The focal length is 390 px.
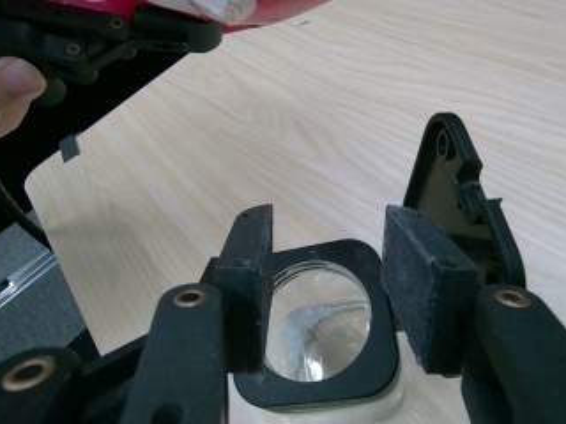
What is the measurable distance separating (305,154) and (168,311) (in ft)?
0.952

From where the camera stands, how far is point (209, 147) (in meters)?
0.393

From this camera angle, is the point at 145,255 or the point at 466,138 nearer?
the point at 466,138

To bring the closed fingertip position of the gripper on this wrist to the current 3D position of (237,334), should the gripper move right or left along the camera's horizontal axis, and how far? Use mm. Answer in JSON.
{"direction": "left", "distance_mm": 22}

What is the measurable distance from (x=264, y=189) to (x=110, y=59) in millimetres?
178

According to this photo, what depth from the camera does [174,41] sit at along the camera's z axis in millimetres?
182

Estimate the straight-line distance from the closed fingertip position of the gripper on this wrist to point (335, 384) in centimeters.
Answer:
7.7

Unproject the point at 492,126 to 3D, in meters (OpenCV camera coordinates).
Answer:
(0.168, -0.069, 0.300)

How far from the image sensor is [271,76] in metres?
0.428

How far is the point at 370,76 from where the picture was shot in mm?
377

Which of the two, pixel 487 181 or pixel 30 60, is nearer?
pixel 30 60

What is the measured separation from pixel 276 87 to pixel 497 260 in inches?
14.32

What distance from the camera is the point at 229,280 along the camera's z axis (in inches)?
2.96

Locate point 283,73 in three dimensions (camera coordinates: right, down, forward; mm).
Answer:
(1, -153, 423)

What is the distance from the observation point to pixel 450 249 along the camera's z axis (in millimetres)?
80

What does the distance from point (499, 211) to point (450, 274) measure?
0.032m

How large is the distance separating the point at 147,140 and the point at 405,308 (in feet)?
1.313

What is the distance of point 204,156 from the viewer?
388mm

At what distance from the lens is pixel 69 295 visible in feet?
3.769

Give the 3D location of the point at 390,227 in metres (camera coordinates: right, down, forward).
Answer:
(0.028, 0.004, 0.099)

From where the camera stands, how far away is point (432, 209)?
0.462ft

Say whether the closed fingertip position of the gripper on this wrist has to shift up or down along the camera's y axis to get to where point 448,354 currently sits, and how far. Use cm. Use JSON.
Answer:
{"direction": "down", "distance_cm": 2.0}

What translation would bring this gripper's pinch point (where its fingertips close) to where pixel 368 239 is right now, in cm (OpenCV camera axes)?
(5.0, 1.2, 16.8)

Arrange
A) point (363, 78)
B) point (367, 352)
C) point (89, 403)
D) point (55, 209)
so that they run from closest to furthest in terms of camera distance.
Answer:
point (89, 403) < point (367, 352) < point (363, 78) < point (55, 209)

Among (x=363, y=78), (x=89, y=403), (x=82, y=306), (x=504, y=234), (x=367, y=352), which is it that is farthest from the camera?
(x=363, y=78)

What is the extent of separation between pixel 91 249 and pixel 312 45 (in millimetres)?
320
